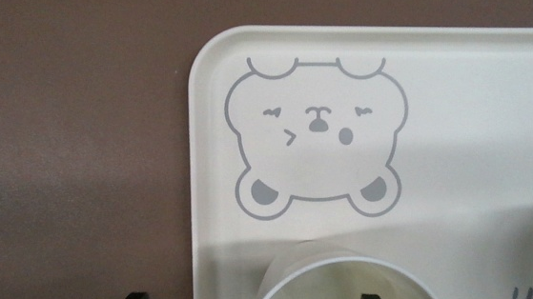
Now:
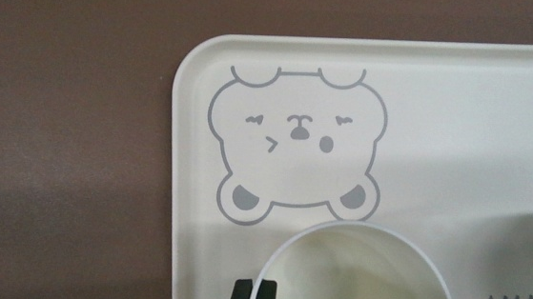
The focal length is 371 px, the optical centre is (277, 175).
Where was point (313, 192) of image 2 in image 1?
[333, 185]
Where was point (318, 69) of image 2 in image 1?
[336, 59]
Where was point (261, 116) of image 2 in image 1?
[279, 109]
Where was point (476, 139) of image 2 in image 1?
[499, 128]
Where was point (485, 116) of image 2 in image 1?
[509, 104]
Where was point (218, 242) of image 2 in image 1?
[238, 237]
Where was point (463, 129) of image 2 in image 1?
[486, 117]
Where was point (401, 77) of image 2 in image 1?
[422, 65]
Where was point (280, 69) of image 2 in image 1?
[297, 59]
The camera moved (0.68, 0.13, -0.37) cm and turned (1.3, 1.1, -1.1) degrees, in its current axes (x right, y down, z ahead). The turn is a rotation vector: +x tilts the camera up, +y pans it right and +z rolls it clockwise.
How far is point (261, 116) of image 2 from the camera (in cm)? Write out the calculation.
In image 1: (279, 109)
Lens distortion: small
Without the rotation = (279, 109) rotated by (-1.3, -1.1, 1.1) degrees = (273, 118)
Disparity in x = 273 - 261 = 12 px
Pixels from centre = 273 - 277 = -4 px
Depth = (focal length * move right - pixels from centre * move ahead) / disparity = (371 * 0.68 - (-4) * (-0.37)) / 12 = (252.28 - 1.48) / 12 = 250.8 / 12 = 20.9 cm
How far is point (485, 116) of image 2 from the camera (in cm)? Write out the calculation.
In image 1: (509, 104)
Lens distortion: small
Without the rotation = (509, 104) rotated by (-1.3, -1.1, 1.1) degrees = (500, 118)
Disparity in x = 500 - 485 = 15 px
Pixels from centre = 500 - 277 = 223 px
Depth = (focal length * move right - pixels from centre * move ahead) / disparity = (371 * 0.68 - 223 * (-0.37)) / 15 = (252.28 - (-82.51)) / 15 = 334.79 / 15 = 22.3 cm
